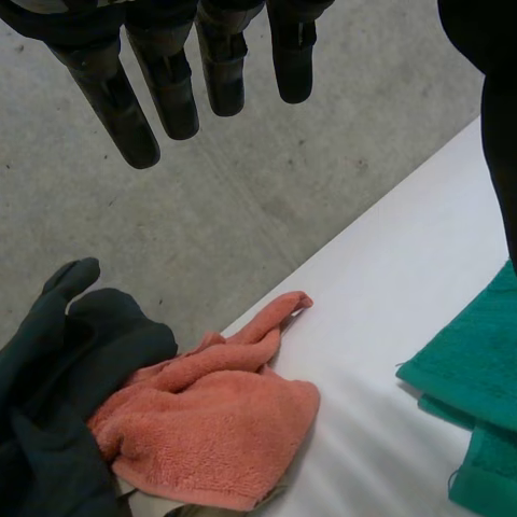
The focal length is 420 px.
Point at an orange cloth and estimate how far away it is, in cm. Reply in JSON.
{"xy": [209, 420], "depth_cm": 28.3}
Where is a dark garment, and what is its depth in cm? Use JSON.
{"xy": [37, 399], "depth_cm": 29.5}
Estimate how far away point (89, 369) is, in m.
0.335
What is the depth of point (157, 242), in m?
0.649
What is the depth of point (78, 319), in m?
0.370
